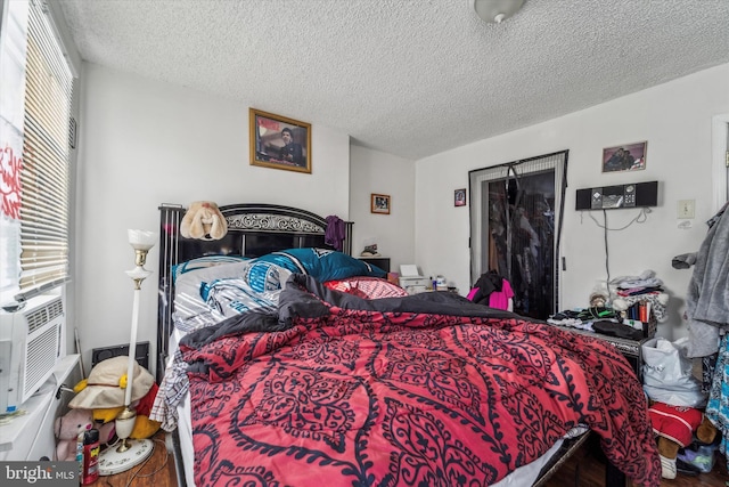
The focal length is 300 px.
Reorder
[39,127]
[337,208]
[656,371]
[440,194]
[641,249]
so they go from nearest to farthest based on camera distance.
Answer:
[39,127]
[656,371]
[641,249]
[337,208]
[440,194]

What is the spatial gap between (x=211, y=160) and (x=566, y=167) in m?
3.30

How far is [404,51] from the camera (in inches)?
79.0

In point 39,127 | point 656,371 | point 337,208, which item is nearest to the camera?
point 39,127

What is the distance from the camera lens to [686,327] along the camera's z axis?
2191 millimetres

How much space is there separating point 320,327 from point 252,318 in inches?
11.7

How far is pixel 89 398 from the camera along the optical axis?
5.75 feet

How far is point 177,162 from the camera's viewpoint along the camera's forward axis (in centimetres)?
250

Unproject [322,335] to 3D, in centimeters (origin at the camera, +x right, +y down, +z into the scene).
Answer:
(-18, 41, 132)

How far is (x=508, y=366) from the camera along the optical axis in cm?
103

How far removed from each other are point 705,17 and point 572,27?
670mm

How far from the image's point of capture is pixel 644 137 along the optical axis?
2.41 m

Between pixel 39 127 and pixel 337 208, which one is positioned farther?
pixel 337 208

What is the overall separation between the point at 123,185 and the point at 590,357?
309 cm

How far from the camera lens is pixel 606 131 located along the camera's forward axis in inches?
103

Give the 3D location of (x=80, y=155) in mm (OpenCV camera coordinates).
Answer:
(-2024, -624, 2139)

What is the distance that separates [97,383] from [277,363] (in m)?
1.63

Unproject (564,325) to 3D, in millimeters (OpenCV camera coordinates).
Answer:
(1581, 648, 2375)

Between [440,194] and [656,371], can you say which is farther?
[440,194]

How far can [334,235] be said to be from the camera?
318cm

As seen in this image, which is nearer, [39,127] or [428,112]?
[39,127]

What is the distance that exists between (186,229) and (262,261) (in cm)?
63

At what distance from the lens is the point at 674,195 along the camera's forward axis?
2.26 m
